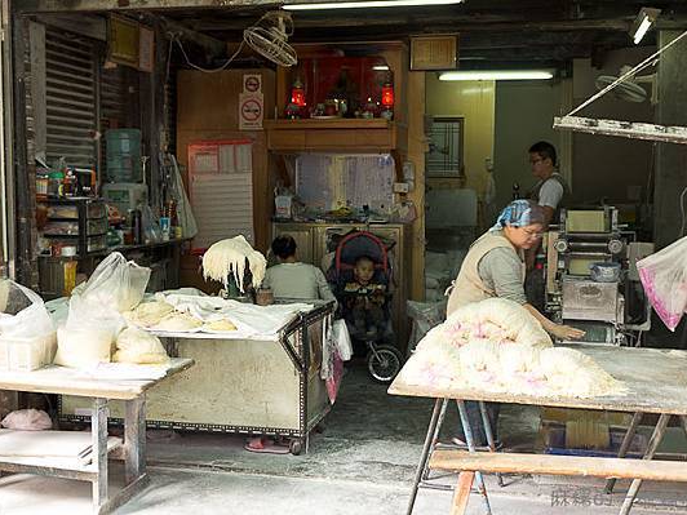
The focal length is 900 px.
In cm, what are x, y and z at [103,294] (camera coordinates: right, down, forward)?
(-155, 24, 582)

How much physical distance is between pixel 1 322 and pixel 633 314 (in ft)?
17.4

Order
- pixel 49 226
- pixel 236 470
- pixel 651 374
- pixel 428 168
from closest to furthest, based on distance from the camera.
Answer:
1. pixel 651 374
2. pixel 236 470
3. pixel 49 226
4. pixel 428 168

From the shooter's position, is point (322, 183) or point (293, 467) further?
point (322, 183)

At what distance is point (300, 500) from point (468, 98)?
8.22 m

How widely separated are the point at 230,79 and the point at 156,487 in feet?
16.9

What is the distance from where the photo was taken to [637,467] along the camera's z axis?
13.6 ft

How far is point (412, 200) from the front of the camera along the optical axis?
971 cm

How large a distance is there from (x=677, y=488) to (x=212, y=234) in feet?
18.6

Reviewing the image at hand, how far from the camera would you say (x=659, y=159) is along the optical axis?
30.0 feet

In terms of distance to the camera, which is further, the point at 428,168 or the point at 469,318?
the point at 428,168

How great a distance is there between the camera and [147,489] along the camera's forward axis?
18.4 ft

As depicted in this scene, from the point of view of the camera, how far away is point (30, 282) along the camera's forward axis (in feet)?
21.6

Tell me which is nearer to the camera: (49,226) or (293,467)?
(293,467)

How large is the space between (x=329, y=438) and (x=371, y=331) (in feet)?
6.89

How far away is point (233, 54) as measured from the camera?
10075mm

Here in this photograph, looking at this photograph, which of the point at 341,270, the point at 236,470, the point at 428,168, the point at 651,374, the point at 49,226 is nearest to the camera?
the point at 651,374

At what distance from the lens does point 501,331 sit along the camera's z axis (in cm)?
487

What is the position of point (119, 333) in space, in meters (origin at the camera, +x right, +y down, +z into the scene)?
(-1.36, 0.46, 5.45)

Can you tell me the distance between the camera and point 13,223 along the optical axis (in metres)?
6.36

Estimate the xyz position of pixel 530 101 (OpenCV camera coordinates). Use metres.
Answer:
(2.85, -2.38, 13.74)

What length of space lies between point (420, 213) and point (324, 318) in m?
3.25

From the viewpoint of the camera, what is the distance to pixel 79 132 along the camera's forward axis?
8.08 metres
